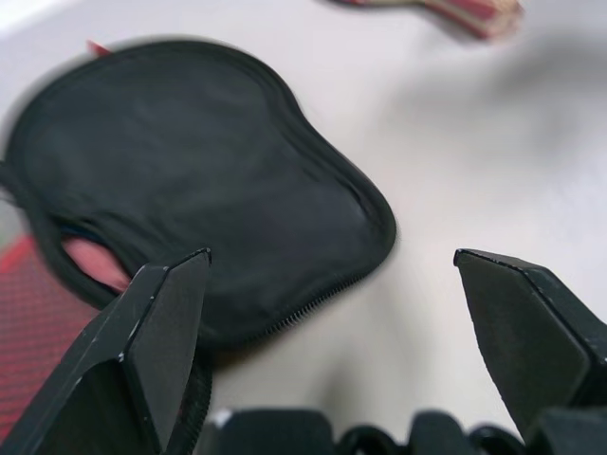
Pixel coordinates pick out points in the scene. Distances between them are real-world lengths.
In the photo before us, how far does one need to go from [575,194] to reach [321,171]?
138 millimetres

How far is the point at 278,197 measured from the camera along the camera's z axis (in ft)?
0.684

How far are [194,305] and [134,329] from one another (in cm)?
2.9

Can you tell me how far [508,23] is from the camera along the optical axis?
0.904ft

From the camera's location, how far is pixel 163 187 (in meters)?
0.212

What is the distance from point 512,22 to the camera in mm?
277

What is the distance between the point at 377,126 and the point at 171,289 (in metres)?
0.200

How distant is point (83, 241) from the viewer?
6.96 inches

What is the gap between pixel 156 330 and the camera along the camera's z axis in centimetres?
6.8

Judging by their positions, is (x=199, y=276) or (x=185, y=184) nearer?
(x=199, y=276)

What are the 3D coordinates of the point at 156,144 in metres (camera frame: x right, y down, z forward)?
(-0.090, -0.052, 0.229)

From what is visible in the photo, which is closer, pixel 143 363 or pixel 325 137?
pixel 143 363

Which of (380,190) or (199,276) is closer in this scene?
(199,276)

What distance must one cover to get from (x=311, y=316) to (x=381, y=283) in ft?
0.125

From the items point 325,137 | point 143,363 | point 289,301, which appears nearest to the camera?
point 143,363

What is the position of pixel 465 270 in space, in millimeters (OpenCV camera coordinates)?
(45, 12, 103)

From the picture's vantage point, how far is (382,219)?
192mm

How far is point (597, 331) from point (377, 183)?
163 millimetres

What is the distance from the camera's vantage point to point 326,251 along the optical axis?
0.187 metres

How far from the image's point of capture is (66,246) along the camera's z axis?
6.84 inches

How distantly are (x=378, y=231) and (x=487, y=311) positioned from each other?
0.103 metres

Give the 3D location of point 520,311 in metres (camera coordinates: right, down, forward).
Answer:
(0.044, 0.017, 0.076)

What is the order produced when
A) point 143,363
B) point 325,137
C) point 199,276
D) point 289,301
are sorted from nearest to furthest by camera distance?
point 143,363, point 199,276, point 289,301, point 325,137
